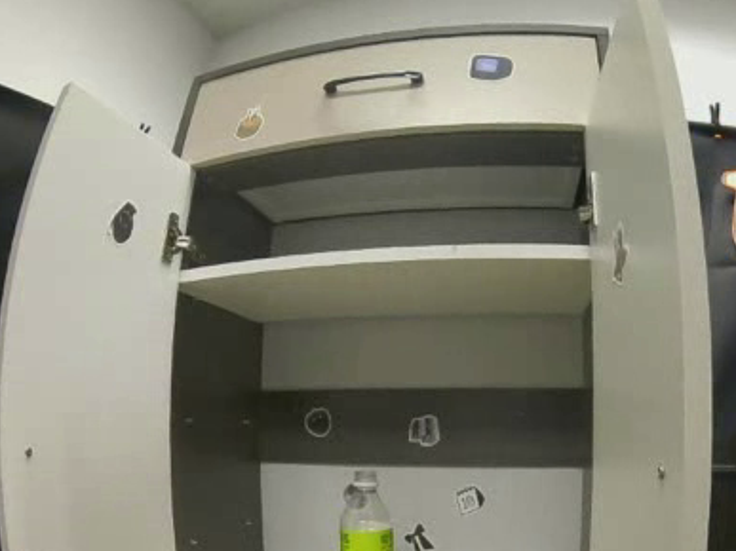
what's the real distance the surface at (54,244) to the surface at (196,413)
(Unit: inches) 13.1
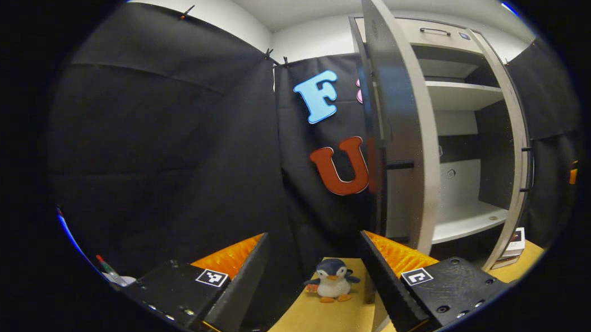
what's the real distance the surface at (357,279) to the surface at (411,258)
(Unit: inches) 24.9
